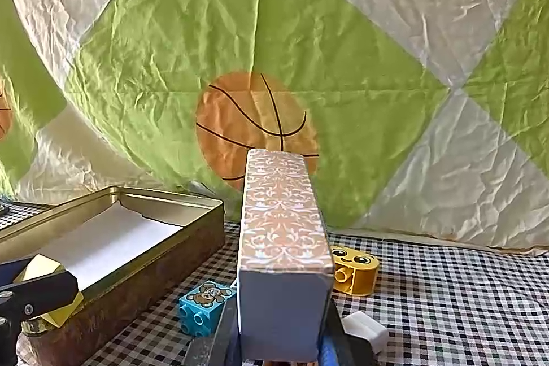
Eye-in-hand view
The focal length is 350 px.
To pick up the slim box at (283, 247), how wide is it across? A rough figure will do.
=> 1 inch
